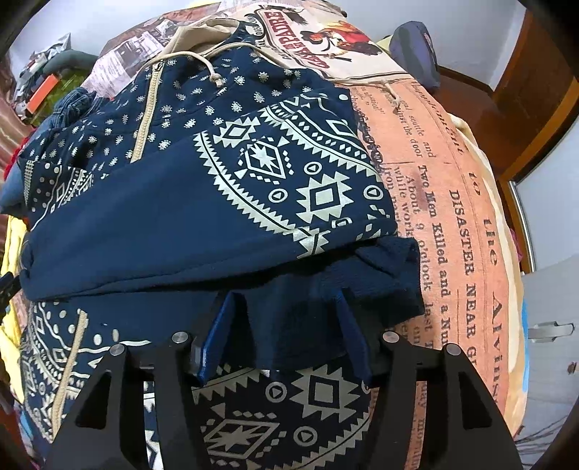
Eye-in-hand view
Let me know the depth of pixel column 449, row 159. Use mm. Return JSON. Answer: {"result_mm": 141}
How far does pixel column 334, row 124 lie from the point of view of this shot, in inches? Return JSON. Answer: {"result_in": 5.7}
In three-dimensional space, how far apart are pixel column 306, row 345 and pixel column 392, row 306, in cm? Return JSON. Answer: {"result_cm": 5.0}
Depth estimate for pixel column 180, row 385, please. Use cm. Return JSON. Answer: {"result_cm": 5.2}
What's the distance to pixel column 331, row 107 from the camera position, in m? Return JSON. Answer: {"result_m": 0.154}
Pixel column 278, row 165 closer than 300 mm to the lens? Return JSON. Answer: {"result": true}
